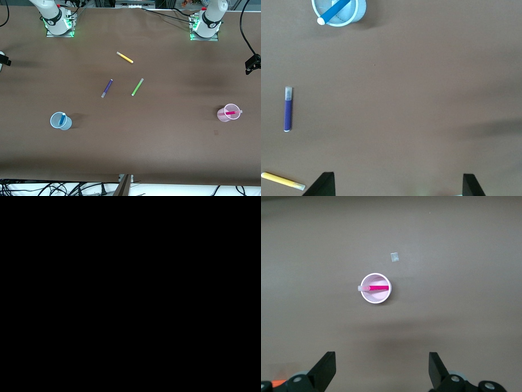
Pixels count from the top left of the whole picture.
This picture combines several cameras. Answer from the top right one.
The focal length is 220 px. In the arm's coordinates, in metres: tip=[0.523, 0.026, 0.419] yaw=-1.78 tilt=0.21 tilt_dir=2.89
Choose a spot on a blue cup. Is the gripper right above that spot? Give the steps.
Blue cup: at (360, 5)
Going straight down, the gripper lands at: (411, 69)
Error right in the image: about -0.104 m
Error up in the image: about 0.150 m
Image right, in the arm's axes = (cos(yaw), sin(yaw)) = (cos(-1.78), sin(-1.78)) = (-0.208, -0.978)
Image up, in the arm's axes = (-sin(yaw), cos(yaw)) = (0.978, -0.208)
Move = error right * image right + error up * image up = -0.104 * (-0.208, -0.978) + 0.150 * (0.978, -0.208) = (0.168, 0.071) m
Goal = tip + move = (0.523, 0.026) + (0.168, 0.071) = (0.691, 0.097) m
Distance to move = sqrt(0.168^2 + 0.071^2) = 0.182 m
Lined up (within 0.02 m)? 0.182 >= 0.02, so no
